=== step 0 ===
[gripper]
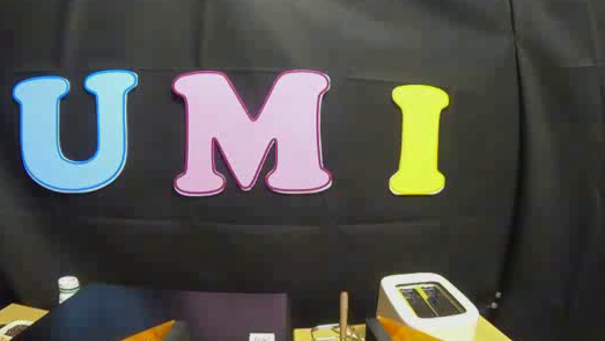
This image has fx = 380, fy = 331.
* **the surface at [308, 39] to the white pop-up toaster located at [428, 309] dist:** 72.7 centimeters.
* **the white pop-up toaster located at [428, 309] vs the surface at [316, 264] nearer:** The white pop-up toaster located at [428, 309].
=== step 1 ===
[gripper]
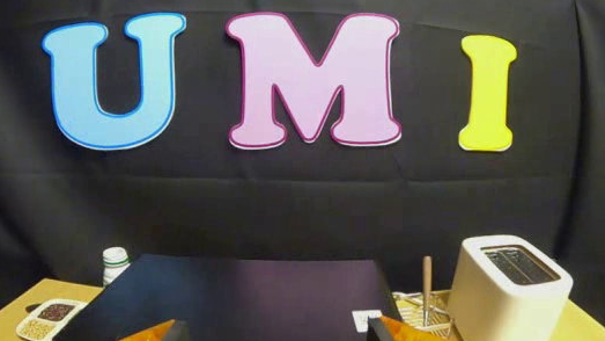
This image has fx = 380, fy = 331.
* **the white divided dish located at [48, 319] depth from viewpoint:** 51.6 centimeters.
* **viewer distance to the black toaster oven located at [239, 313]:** 34.5 centimeters.
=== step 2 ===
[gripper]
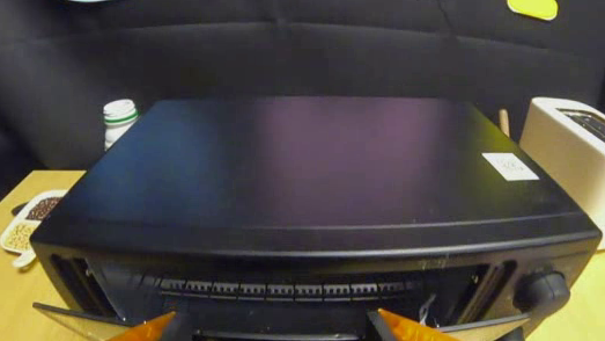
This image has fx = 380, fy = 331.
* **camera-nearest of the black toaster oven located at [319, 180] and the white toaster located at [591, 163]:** The black toaster oven.
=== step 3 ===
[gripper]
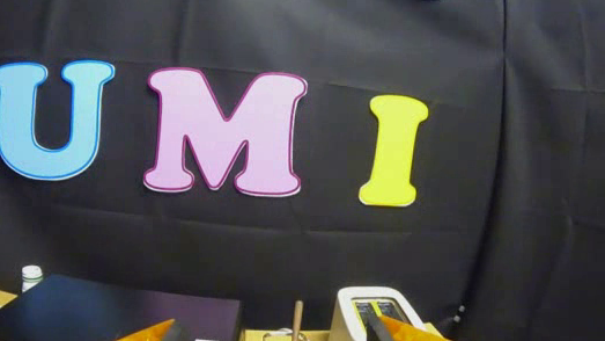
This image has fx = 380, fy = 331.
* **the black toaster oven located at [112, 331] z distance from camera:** 39.9 centimeters.
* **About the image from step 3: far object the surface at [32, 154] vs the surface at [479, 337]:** The surface at [479, 337].
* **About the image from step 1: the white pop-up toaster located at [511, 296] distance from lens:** 41.5 centimeters.
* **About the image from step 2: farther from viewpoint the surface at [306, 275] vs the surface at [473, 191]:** The surface at [473, 191].
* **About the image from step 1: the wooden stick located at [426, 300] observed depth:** 54.7 centimeters.
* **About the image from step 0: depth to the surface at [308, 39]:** 87.7 centimeters.
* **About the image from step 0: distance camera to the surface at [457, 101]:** 95.6 centimeters.
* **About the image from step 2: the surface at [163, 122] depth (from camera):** 30.0 centimeters.
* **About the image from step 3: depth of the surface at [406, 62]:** 94.4 centimeters.
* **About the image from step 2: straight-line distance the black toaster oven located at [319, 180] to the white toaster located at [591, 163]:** 37.1 centimeters.
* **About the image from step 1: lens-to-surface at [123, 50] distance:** 71.3 centimeters.
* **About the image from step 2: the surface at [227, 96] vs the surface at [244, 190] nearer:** The surface at [244, 190].
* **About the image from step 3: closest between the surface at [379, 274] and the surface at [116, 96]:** The surface at [116, 96].
